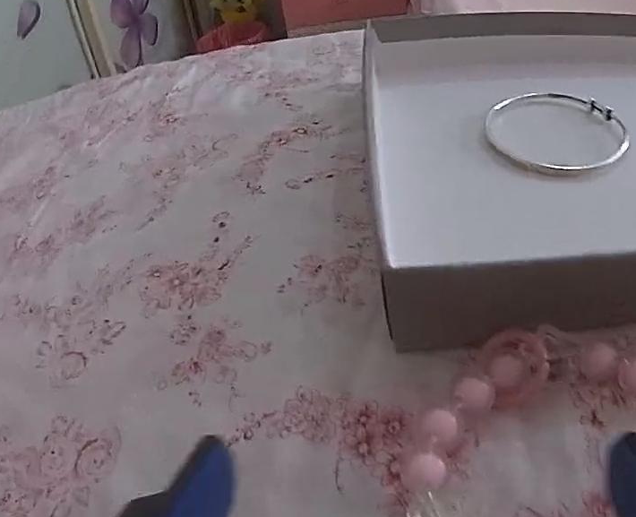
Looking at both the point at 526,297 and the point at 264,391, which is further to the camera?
the point at 264,391

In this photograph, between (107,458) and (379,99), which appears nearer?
(107,458)

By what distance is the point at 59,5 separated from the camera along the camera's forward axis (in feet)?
3.99

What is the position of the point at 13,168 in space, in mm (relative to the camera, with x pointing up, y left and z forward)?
(63, 211, 333)

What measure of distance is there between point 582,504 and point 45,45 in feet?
4.67

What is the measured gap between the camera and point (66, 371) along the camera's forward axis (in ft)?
0.62

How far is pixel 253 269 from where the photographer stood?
0.682 feet

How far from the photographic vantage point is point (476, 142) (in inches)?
9.52

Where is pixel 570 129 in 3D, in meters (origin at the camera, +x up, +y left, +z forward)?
(0.064, -0.118, 0.239)

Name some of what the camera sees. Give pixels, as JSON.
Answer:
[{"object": "pink bead necklace", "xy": [439, 427]}]

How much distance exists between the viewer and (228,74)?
0.36 metres

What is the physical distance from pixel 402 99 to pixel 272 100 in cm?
7.9

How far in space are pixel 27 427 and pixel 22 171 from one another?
213mm

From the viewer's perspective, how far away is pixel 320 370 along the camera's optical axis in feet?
0.55

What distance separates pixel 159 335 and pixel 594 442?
0.15m

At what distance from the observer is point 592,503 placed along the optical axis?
0.12 meters

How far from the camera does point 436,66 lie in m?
0.30
